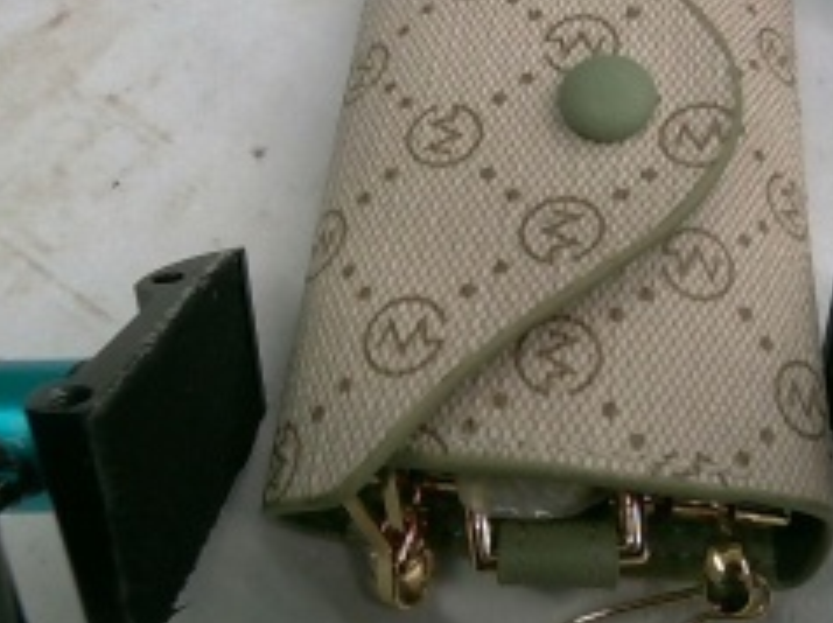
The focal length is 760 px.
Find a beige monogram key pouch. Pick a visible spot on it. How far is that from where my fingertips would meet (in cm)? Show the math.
Where the fingertips would meet: pixel (538, 379), depth ≈ 11.2 cm
Beige monogram key pouch: pixel (558, 348), depth ≈ 7.4 cm
Forward = object depth − fingertip depth = 7.4 − 11.2 = -3.8 cm
Right of the fingertips ≈ -0.1 cm
Down from the fingertips ≈ -0.5 cm
Distance = √(forward² + right² + down²) = √((-3.8)² + (-0.1)² + (-0.5)²) = 3.8 cm
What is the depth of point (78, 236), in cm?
11.0
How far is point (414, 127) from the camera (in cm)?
8.3
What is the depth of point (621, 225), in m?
0.07
